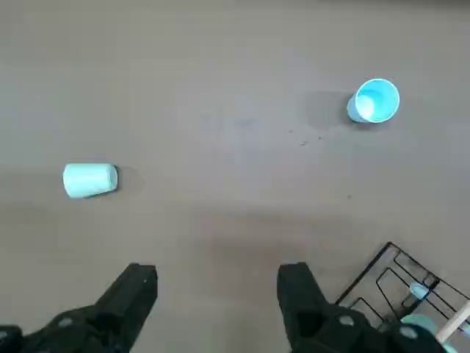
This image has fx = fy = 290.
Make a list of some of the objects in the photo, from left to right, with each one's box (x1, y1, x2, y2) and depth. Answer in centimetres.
1. light blue cup: [63, 163, 118, 199]; 56.4 cm
2. black wire rack: [336, 242, 470, 331]; 59.9 cm
3. light blue cup: [347, 79, 400, 124]; 55.2 cm
4. light blue cup: [410, 282, 429, 300]; 54.0 cm

